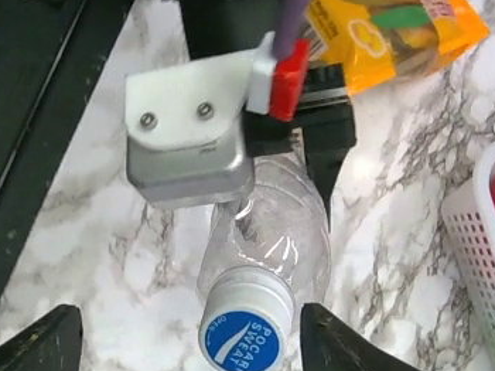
Q1. Would nudging the bottle at <266, 264> leftward in the camera's view give it more room from the orange foil snack packet at <388, 16>?
A1. Yes.

Q2. Comparing closeness to the camera, which of these claims is a mistake: the orange foil snack packet at <388, 16> is nearer or the bottle at <266, 264> is nearer?
A2. The orange foil snack packet is nearer.

Q3. If the bottle at <266, 264> and the orange foil snack packet at <388, 16> were packed in a box in reverse order from how the photo shows them, which side would the bottle at <266, 264> be on, right or left?
A3. Right.

Q4. Someone ordered these by distance from the lens, farthest first: the bottle at <266, 264>, then the orange foil snack packet at <388, 16>. Is that wrong or correct?
A4. Wrong.

